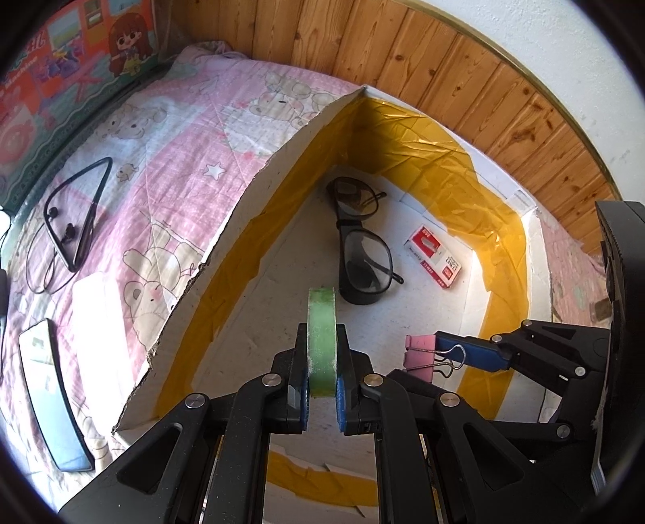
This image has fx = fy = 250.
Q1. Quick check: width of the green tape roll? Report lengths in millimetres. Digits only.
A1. 10

